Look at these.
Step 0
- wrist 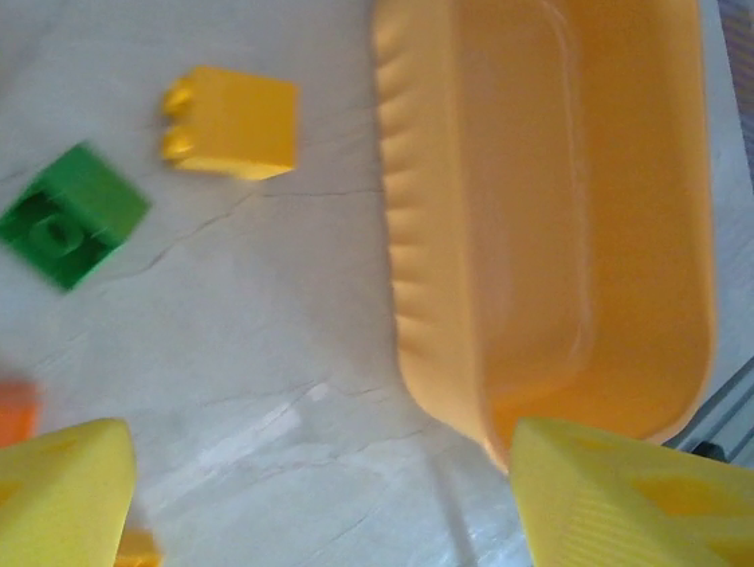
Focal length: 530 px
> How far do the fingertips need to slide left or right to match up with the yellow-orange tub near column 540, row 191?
Right 4.9 inches.
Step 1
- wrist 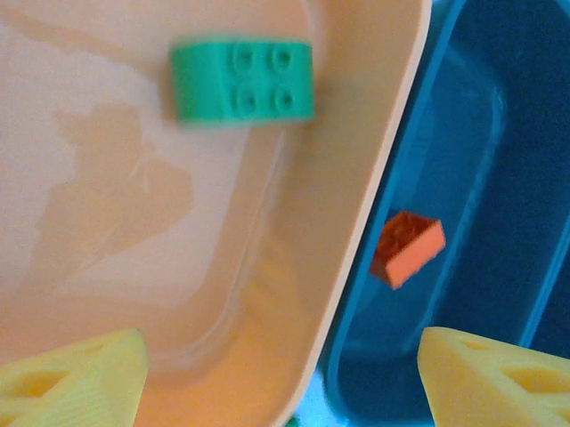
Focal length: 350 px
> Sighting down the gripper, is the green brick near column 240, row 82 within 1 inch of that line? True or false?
False.
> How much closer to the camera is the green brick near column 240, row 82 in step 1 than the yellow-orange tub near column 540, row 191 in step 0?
6.5 inches.
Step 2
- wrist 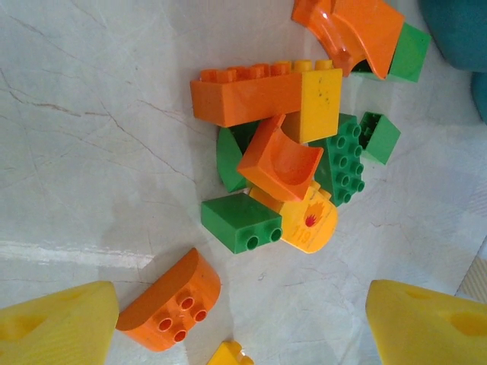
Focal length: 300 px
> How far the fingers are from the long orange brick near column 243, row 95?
Roughly 3.4 inches.
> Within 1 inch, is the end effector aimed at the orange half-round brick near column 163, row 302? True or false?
False.
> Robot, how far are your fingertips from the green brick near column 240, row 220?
Roughly 2.7 inches.
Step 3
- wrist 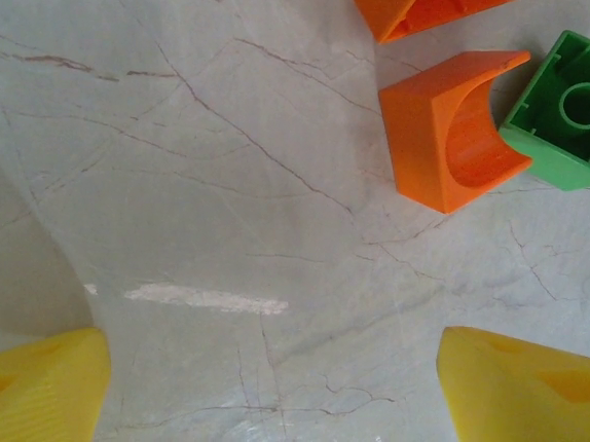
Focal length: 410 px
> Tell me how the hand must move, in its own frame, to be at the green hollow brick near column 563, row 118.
Right 3.2 inches, then up 1.7 inches, then forward 1.6 inches.
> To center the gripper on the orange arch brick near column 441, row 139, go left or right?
Right.
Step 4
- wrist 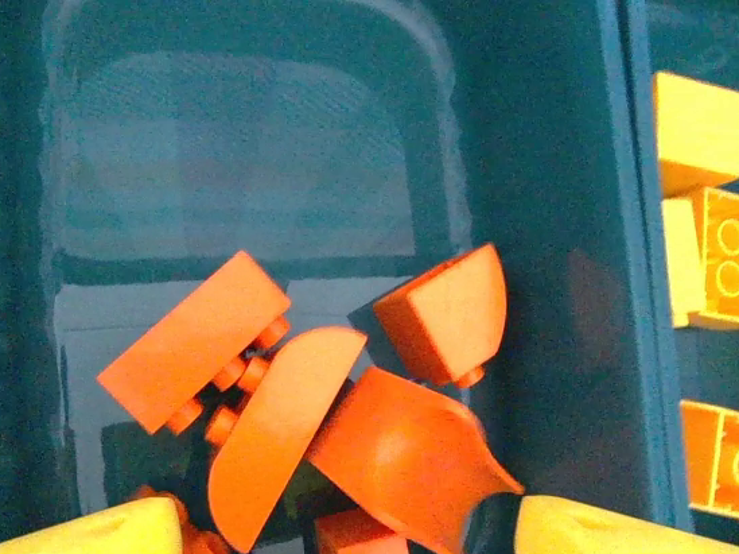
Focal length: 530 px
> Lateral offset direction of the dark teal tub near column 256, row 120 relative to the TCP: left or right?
Left.
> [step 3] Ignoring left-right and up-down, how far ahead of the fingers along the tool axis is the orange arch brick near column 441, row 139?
Roughly 0.9 inches.
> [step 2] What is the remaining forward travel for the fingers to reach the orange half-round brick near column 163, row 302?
Roughly 2.1 inches.
